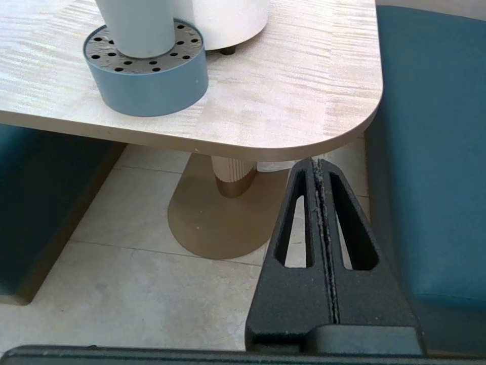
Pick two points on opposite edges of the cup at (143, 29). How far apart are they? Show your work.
Actual span ≈ 6.0 cm
Edge pixels: (109, 29), (173, 29)
Span in the image = 173 - 109 = 64 px
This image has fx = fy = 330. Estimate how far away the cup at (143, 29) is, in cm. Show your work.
Depth = focal length · actual span / span in the image = 330 · 6.0 / 64 = 30.9 cm
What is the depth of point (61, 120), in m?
0.324
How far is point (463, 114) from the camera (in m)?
0.836
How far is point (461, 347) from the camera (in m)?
0.699
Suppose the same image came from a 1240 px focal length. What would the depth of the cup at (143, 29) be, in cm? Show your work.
Depth = focal length · actual span / span in the image = 1240 · 6.0 / 64 = 116.2 cm
